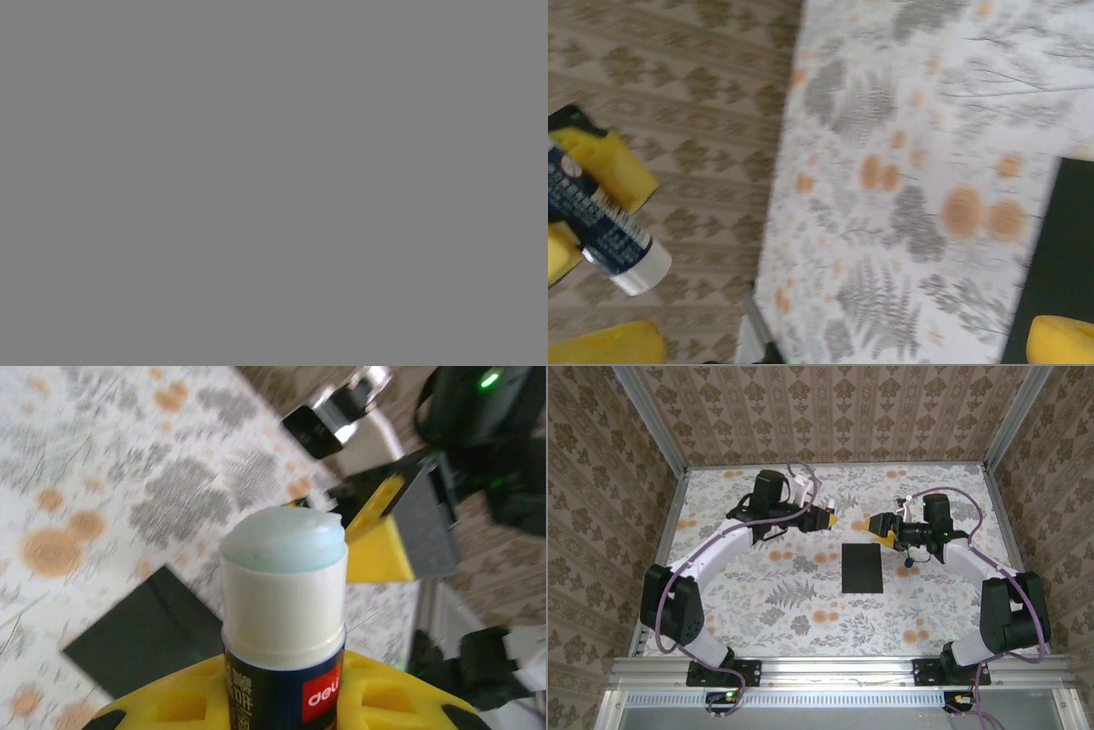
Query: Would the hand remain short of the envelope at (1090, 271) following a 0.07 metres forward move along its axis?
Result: Yes.
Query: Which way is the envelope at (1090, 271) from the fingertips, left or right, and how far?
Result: 0.135 metres right.
